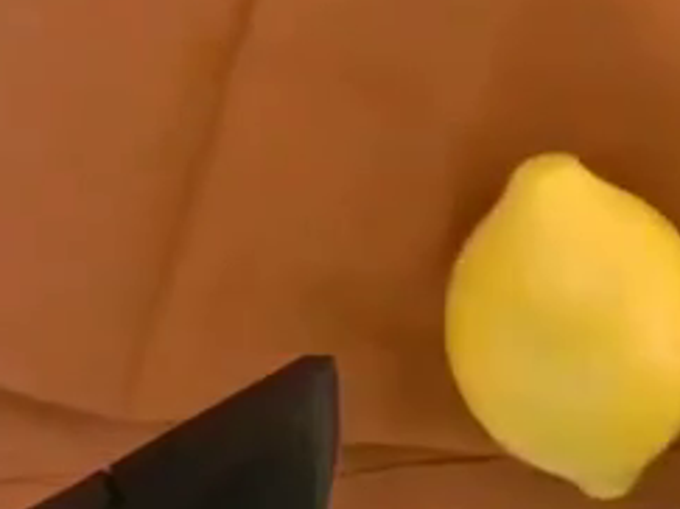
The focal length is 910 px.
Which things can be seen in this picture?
A lemon, a creased cloth-like surface, a gripper finger
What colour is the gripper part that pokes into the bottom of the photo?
The gripper part is black or very dark grey.
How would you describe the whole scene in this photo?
A lemon rests on a creased, orange-brown surface that looks like cloth, partly cut off by the right edge of the view. A dark, angular gripper finger reaches in from the bottom left. Nothing is being held by the part of the gripper that can be seen.
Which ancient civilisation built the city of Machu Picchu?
Machu Picchu was built by the Inca.
How far is the spot at pixel (250, 272) away from the long orange-brown cloth near (60, 118) in m?
approximately 0.040 m
distance from the spot at pixel (376, 504) to the spot at pixel (286, 446) in m?
approximately 0.094 m
How far from the spot at pixel (342, 476) is the spot at pixel (328, 451) in m?
approximately 0.074 m
